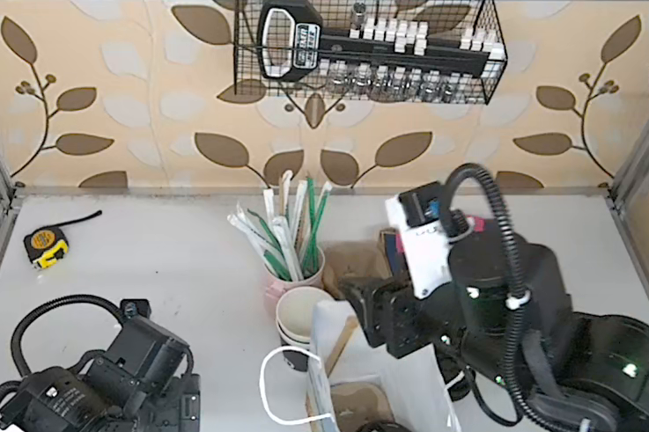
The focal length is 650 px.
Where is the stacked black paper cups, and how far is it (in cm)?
(293, 323), 89.8 cm
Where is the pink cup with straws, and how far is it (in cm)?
(282, 235), 88.4 cm
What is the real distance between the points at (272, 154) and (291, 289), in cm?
35.0
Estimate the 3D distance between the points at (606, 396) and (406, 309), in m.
0.171
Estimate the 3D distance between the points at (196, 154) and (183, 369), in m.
0.664
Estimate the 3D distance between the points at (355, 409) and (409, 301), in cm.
43.1
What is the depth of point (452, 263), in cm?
46.3
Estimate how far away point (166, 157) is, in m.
1.206
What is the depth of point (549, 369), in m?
0.447
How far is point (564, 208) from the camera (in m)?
1.207
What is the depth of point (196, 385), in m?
0.718
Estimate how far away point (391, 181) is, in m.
1.249
